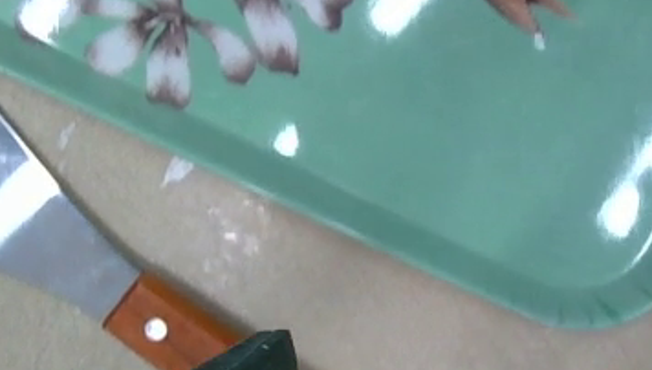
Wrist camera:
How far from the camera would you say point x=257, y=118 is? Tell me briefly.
Point x=257, y=118 sits about 27.9 centimetres away.
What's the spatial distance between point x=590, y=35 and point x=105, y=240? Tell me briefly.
I get 17.9 centimetres.
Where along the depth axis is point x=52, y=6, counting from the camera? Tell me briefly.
Point x=52, y=6 sits about 27.8 centimetres away.
